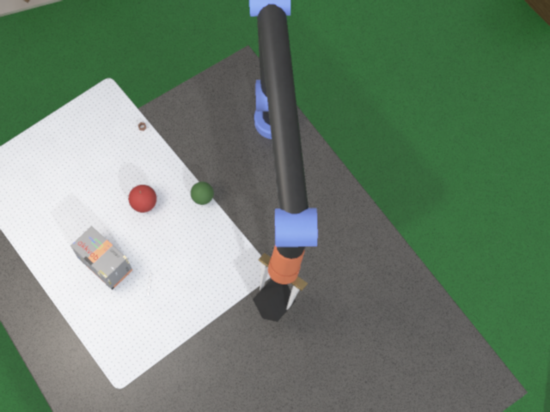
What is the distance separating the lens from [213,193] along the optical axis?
2134mm

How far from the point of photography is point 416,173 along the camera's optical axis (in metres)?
3.127

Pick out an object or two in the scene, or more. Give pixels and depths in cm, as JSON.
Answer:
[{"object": "block", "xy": [273, 300], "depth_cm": 194.6}, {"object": "ball", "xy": [202, 193], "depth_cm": 211.1}]

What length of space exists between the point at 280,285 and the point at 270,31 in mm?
557

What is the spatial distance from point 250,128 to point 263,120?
0.159 ft

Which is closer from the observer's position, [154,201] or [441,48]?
[154,201]

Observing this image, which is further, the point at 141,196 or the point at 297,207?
the point at 141,196

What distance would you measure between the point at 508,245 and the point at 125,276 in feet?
4.808

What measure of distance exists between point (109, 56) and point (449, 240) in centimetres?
142.6

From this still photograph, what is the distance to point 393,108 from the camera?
3.236 metres

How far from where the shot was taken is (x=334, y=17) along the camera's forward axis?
3.403 metres

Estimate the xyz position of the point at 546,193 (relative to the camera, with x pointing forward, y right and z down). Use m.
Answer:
(3.088, 0.941, -0.043)

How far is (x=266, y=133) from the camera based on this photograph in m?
2.205

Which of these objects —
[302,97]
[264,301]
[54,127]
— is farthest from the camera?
[302,97]

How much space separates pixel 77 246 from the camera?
2.031 m

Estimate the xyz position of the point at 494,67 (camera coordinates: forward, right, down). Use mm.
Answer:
(3301, 812, -513)

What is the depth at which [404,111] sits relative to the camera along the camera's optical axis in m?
3.231

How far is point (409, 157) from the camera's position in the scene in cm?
315.3
